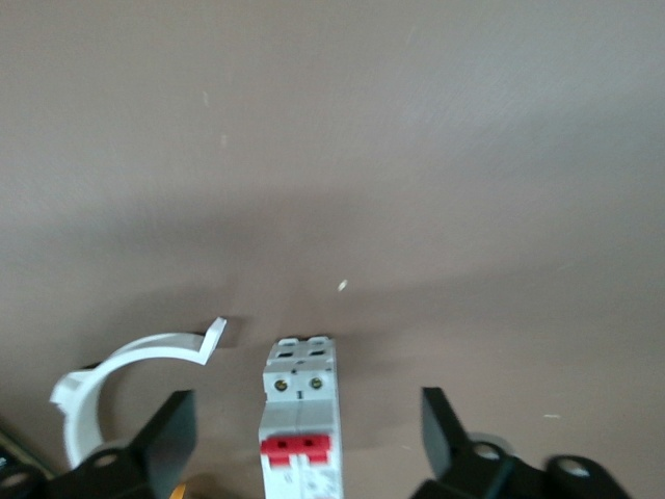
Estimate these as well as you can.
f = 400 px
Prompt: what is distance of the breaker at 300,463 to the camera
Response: 18.0 cm

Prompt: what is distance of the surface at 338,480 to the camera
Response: 18.4 cm

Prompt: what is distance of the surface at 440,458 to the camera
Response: 12.3 cm

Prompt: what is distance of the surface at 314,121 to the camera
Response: 21.4 cm

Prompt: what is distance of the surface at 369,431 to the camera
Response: 25.1 cm

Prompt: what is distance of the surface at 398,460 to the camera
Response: 25.5 cm

